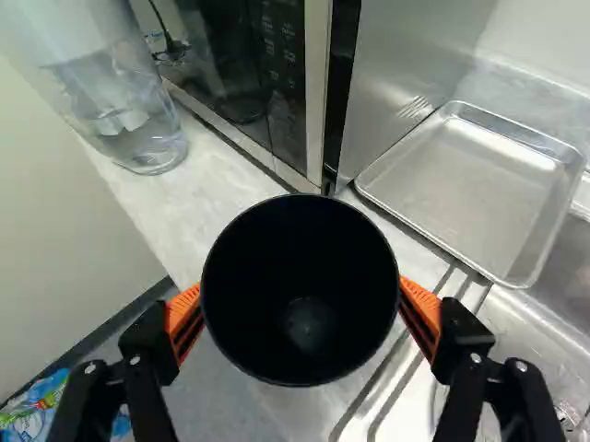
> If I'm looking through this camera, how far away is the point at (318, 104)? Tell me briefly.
Close to 17.8 centimeters.
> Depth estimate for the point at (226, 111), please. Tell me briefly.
30.5 centimeters or so.
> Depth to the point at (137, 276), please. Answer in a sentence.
That's 100.6 centimeters.
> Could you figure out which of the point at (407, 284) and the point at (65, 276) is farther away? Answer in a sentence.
My answer is the point at (65, 276).
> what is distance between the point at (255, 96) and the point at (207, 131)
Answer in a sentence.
It's about 21.8 centimeters.
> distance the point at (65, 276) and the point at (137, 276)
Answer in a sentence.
My estimate is 25.4 centimeters.
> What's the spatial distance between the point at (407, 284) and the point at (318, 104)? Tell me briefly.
~15.5 centimeters
